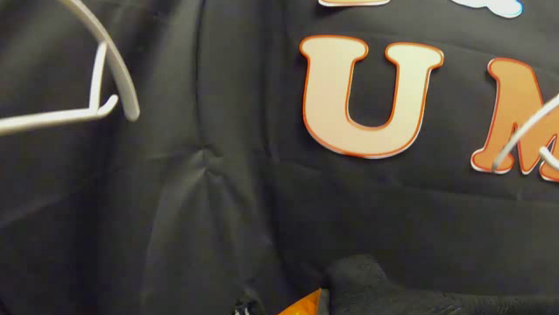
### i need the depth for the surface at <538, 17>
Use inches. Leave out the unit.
16.2

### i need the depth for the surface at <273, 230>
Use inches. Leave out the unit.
33.9

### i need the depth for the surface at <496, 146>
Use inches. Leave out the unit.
20.6

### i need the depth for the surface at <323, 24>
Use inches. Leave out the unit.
24.8

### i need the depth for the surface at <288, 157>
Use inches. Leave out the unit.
30.4

